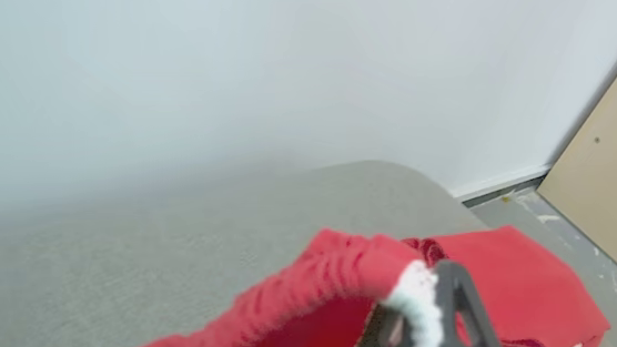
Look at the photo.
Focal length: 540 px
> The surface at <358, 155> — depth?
79.7 centimeters
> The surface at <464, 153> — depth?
99.3 centimeters
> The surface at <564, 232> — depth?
127.0 centimeters
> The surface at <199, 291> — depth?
38.6 centimeters
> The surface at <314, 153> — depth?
73.3 centimeters
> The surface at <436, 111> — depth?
84.9 centimeters
